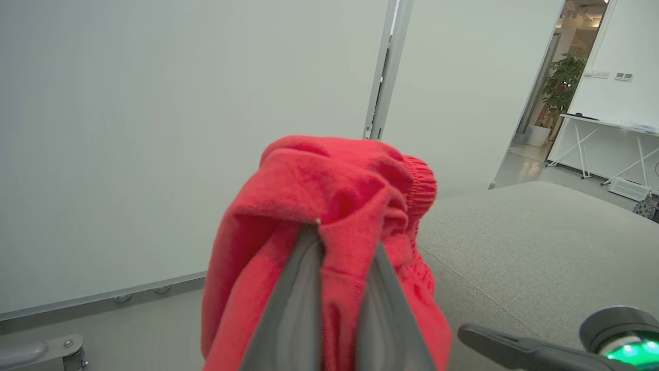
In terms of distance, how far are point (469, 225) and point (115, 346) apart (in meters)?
0.923

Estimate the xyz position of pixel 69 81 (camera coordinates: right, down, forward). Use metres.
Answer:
(-0.499, -0.220, 0.446)

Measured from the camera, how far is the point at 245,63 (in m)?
0.581

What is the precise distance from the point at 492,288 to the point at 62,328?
1.012m

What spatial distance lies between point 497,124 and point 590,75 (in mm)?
2500

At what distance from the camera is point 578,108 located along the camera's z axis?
8.550 ft

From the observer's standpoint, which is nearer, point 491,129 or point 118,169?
point 118,169

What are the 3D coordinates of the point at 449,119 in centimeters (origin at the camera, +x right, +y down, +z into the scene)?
(48.8, -31.7, 101.9)

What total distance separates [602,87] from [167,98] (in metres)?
3.756

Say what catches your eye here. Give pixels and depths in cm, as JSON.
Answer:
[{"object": "table", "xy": [604, 123], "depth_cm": 230.6}, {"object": "seat", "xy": [515, 248], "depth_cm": 53.2}]

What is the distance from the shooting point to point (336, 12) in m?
0.620

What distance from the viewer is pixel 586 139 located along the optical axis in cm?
253.8

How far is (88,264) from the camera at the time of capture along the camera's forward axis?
0.599 meters

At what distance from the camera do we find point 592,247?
0.564 m

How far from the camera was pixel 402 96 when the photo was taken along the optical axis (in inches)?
33.73

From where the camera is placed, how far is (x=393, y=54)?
2.512ft

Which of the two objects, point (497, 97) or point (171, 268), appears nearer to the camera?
point (171, 268)

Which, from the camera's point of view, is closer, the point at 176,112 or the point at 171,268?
the point at 176,112
